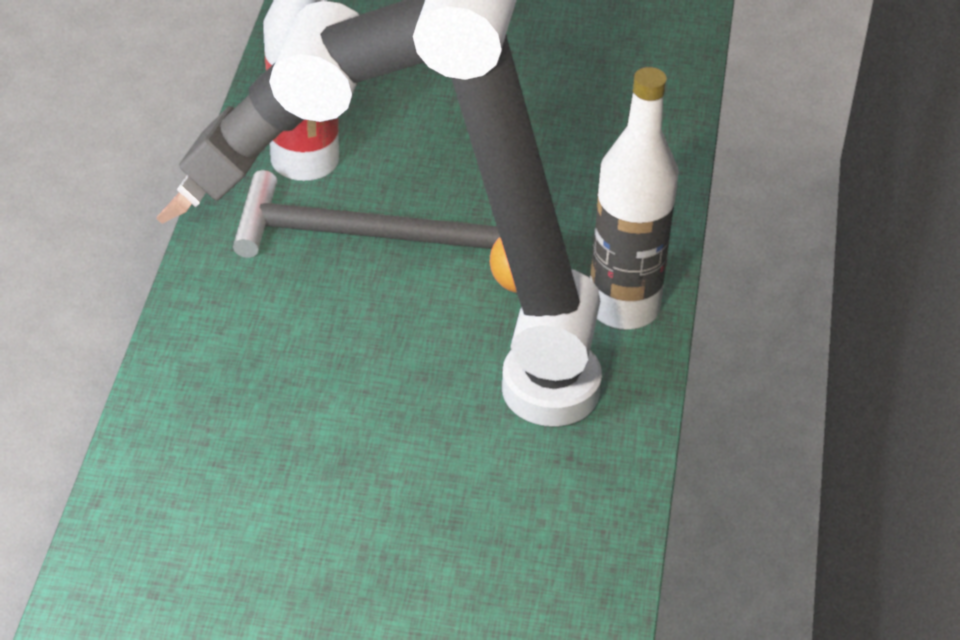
How far is point 553,138 away from point 201,109? Answer in metres. Digits only.
1.30
need distance the bottle at 635,212 to the hammer at 346,222
Answer in metres. Digits only.
0.35
Need depth of point 606,135 from the camera. Answer in metres. Digits only.
2.35
The hammer at 346,222 — depth? Answer in metres. Digits only.
2.20
